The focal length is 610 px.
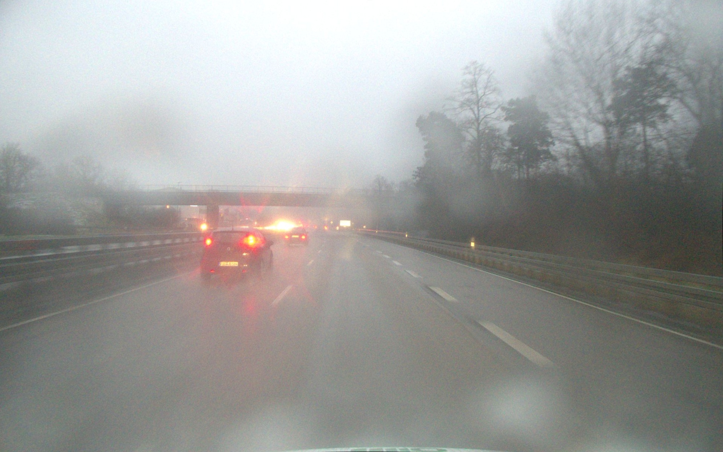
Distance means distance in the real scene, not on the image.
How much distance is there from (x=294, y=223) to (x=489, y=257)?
59.4ft

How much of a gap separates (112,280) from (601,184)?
2622cm

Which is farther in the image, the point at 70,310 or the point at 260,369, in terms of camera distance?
the point at 70,310

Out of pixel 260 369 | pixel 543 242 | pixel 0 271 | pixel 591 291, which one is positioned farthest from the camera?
pixel 543 242

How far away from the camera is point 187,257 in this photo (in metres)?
14.9

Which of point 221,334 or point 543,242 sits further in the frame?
point 543,242

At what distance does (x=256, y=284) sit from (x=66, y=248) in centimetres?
439

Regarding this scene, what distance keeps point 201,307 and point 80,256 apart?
3256mm

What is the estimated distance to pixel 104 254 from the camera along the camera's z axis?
16.2 m

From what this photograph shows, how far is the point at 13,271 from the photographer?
10.9 m

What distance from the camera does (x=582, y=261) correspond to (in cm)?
3010

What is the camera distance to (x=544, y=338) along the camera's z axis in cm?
891

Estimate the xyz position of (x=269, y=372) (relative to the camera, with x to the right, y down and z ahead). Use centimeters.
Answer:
(-104, 152, 644)

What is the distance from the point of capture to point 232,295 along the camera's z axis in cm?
1505

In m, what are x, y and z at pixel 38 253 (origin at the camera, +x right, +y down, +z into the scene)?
(-6.58, 0.59, 12.17)

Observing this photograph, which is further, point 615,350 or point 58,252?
point 58,252

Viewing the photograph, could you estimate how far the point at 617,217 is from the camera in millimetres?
27125

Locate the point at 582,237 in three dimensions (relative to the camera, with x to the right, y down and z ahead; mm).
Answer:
(12538, 844, 35417)

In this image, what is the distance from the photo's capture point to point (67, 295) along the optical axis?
1235cm

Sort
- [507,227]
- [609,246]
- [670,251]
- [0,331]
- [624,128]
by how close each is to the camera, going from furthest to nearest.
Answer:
1. [507,227]
2. [624,128]
3. [609,246]
4. [670,251]
5. [0,331]

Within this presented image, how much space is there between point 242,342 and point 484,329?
3746 millimetres

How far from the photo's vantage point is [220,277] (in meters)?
15.0

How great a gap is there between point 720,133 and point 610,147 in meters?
5.79
